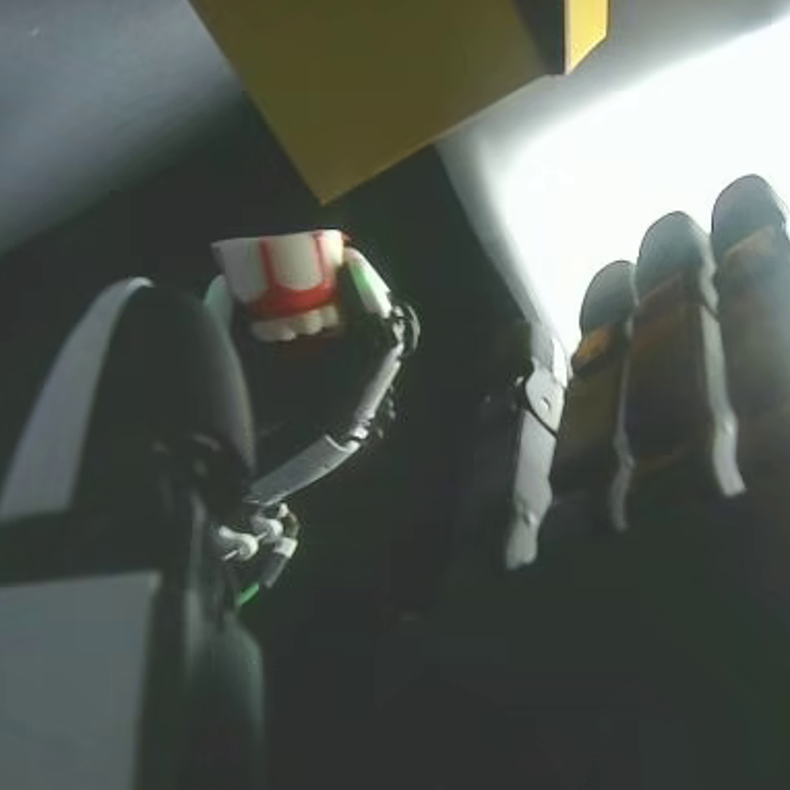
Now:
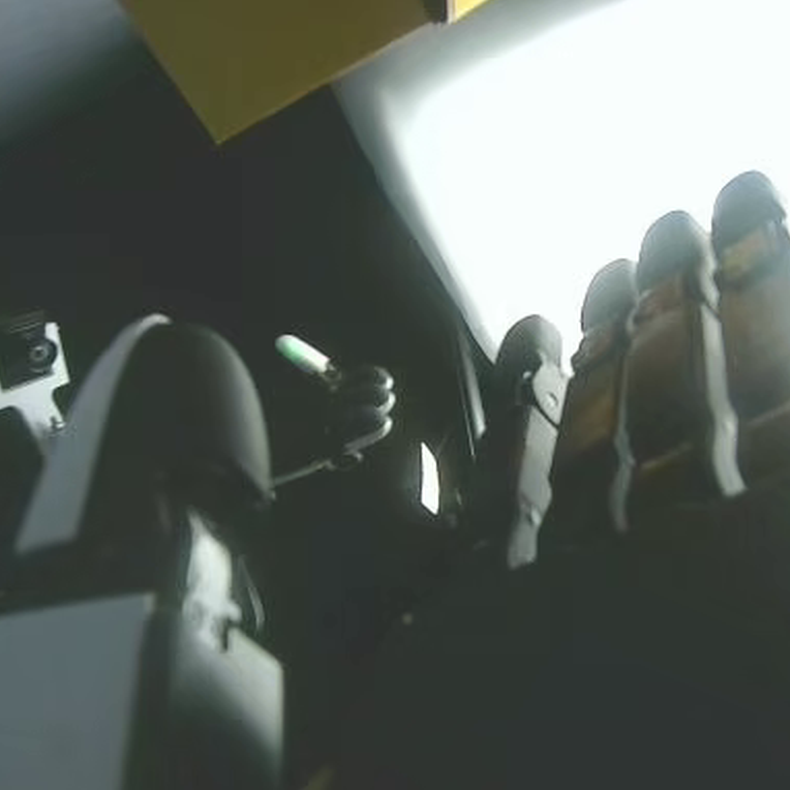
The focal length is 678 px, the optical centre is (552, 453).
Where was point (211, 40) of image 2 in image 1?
[320, 102]
